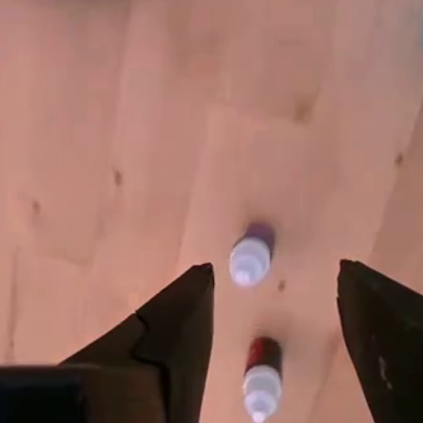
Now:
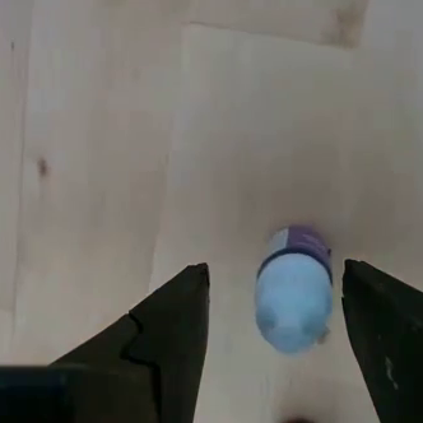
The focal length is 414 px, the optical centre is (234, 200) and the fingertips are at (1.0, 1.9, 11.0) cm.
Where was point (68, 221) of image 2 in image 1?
[130, 213]
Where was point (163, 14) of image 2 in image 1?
[199, 95]
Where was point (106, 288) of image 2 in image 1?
[151, 257]
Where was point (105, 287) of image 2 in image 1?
[150, 256]
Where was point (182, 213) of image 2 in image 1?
[201, 213]
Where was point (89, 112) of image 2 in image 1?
[148, 149]
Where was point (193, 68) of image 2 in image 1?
[213, 128]
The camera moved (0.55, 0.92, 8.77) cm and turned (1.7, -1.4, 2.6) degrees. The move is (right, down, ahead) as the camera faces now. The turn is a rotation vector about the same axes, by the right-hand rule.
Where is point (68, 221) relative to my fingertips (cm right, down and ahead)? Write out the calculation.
In image 1: (130, 213)
Lens distortion: small
Corrected for the turn = (130, 213) rotated by (-1.7, 1.4, -2.6) degrees = (142, 230)
Shift in x = 142 - 68 = 74 px
Pixels from centre = 142 - 234 = -92 px
Depth = (focal length × move right - pixels from centre × move ahead) / shift = (414 × 0.55 - (-92) × 8.77) / 74 = (227.7 - (-806.84)) / 74 = 1034.54 / 74 = 14.0 cm
Right of the camera = (x - centre x) × depth / focal length = (68 - 234) × 14.0 / 414 = -5.6 cm
Down from the camera = (y - centre y) × depth / focal length = (221 - 200) × 14.0 / 414 = 0.7 cm
From the fingertips = (right, down, depth) - fingertips = (-5.6, 0.7, 14.0) - (1.0, 1.9, 11.0) = (-6.6, -1.2, 3.0) cm
Between the fingers? no
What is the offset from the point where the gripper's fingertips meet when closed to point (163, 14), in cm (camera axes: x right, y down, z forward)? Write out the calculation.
In image 1: (199, 95)
Lens distortion: small
Corrected for the turn = (199, 95) rotated by (-1.7, 1.4, -2.6) degrees = (205, 110)
Shift in y = 110 - 14 = 96 px
Pixels from centre = 110 - 200 = -90 px
Depth = (focal length × move down - pixels from centre × move ahead) / shift = (414 × 0.92 - (-90) × 8.77) / 96 = (380.88 - (-789.3)) / 96 = 1170.18 / 96 = 12.2 cm
Right of the camera = (x - centre x) × depth / focal length = (163 - 234) × 12.2 / 414 = -2.1 cm
Down from the camera = (y - centre y) × depth / focal length = (14 - 200) × 12.2 / 414 = -5.5 cm
From the fingertips = (right, down, depth) - fingertips = (-2.1, -5.5, 12.2) - (1.0, 1.9, 11.0) = (-3.1, -7.4, 1.2) cm
Between the fingers? no
